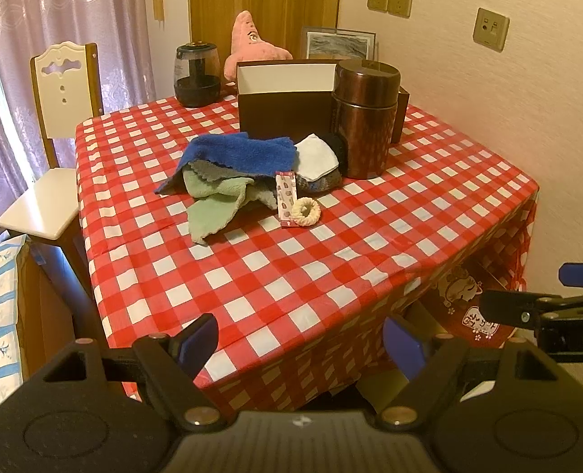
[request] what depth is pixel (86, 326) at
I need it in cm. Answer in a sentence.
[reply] Pixel (86, 326) appears at a camera distance of 117.0 centimeters.
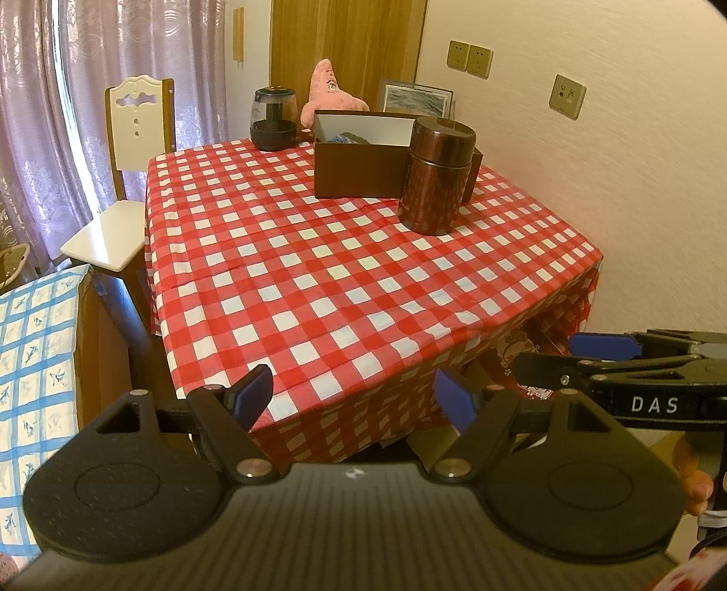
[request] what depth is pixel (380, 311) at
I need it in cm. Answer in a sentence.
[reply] Pixel (380, 311) appears at a camera distance of 46.2 centimeters.
